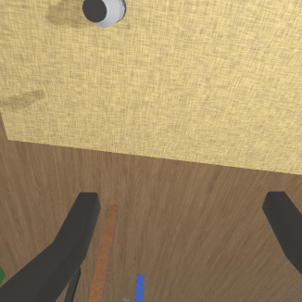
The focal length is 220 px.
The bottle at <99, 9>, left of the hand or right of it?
It's left for the bottle at <99, 9>.
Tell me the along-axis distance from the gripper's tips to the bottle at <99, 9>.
26.8 cm ahead.
